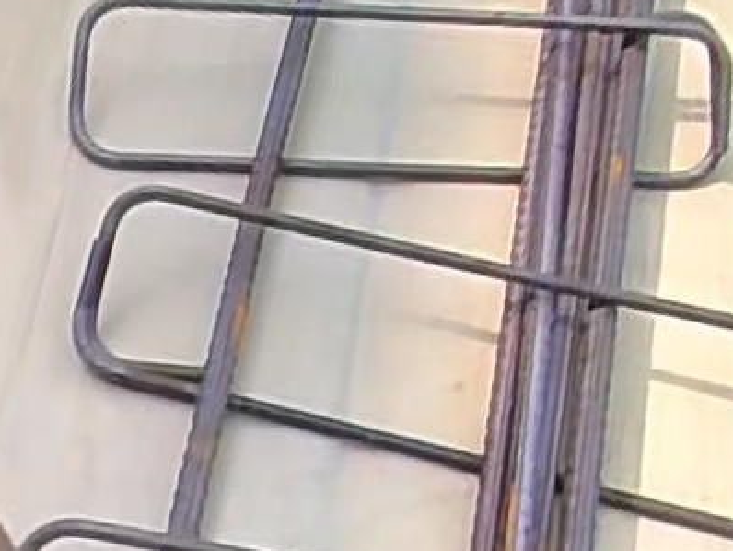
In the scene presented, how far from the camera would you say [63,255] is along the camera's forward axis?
614 millimetres

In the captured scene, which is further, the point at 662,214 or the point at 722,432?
the point at 662,214

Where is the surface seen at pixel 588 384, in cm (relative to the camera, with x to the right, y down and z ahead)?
(8.6, 4.2, 50.9)

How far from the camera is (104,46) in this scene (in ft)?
2.090

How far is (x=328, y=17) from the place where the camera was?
0.632 meters

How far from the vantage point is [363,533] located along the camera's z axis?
1.643ft

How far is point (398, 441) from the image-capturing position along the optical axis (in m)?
0.525

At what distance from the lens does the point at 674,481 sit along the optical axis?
0.520 m

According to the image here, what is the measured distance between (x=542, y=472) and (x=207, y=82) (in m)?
0.264

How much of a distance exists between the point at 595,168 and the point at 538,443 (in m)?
0.161

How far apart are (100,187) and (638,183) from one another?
25.2cm

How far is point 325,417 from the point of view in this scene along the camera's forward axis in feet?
1.728

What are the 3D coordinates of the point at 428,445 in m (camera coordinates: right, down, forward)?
(0.025, 0.068, 0.522)

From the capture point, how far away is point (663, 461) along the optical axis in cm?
52.5

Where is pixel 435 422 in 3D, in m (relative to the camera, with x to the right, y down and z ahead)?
(0.028, 0.059, 0.527)

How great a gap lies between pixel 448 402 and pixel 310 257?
0.084 metres

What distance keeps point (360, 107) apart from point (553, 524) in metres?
0.244

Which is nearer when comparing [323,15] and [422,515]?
[422,515]

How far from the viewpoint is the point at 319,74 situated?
0.633 m

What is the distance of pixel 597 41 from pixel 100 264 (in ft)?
0.850
